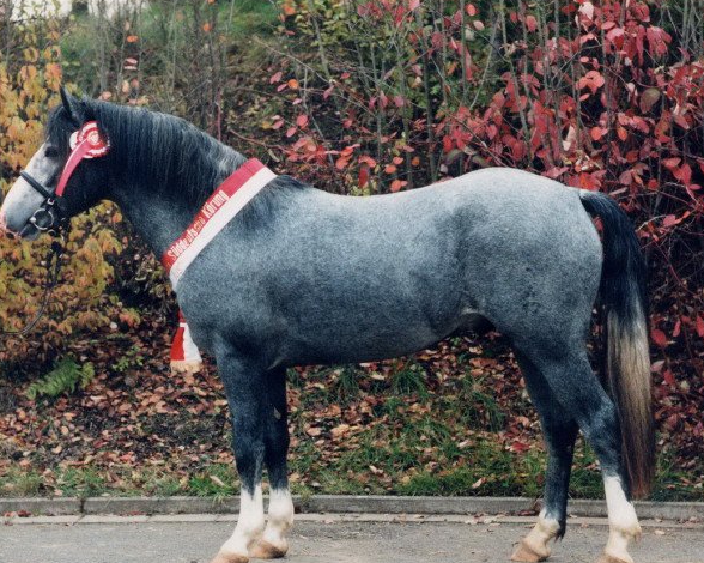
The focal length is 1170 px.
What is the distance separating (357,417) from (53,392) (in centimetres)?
231

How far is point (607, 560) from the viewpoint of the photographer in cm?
544

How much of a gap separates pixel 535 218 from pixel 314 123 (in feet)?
13.5

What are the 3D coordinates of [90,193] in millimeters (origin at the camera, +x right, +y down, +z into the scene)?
(-1333, -448, 5942)

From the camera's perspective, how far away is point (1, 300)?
8456 mm

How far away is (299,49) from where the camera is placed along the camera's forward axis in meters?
11.2

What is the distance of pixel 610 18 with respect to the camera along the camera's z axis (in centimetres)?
721

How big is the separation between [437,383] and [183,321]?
311 cm

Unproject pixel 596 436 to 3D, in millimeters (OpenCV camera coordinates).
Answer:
(1149, 728, 5473)

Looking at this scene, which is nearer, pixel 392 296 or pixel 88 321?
pixel 392 296

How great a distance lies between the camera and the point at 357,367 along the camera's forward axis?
881 centimetres

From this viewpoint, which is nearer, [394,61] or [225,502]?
[225,502]

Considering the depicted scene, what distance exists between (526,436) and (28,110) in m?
4.20

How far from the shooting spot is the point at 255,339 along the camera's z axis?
568 centimetres

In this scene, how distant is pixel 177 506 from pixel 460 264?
257cm

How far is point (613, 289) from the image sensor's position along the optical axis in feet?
18.8

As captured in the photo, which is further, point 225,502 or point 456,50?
point 456,50

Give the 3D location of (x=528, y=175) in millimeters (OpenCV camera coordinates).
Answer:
(864, -518, 5701)

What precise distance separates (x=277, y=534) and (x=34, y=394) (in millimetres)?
3433

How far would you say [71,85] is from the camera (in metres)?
8.62

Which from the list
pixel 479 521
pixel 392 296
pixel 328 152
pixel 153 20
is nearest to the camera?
pixel 392 296

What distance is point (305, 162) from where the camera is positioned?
859cm

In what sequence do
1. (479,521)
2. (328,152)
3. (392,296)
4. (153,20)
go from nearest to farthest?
(392,296) < (479,521) < (328,152) < (153,20)
